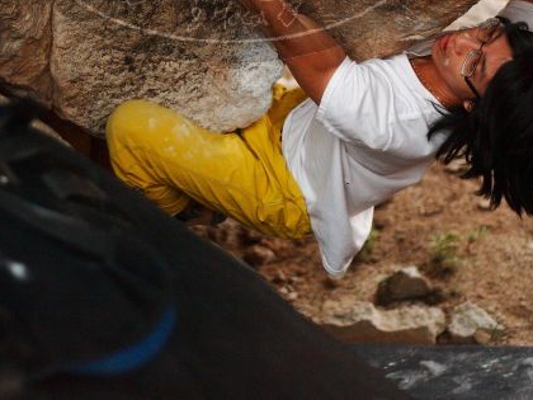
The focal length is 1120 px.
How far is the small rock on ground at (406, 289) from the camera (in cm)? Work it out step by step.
Opposite edges: (373, 298), (432, 288)
True span ≈ 16.3 cm
Span in pixels = √((432 − 373)² + (298 − 288)²) = 60 px
Depth = focal length × true span / span in pixels = 1120 × 16.3 / 60 = 304.3 cm
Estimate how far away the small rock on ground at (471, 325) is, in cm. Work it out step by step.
Opposite edges: (446, 326), (504, 326)
True span ≈ 15.1 cm
Span in pixels = 504 − 446 = 58 px
Depth = focal length × true span / span in pixels = 1120 × 15.1 / 58 = 291.6 cm
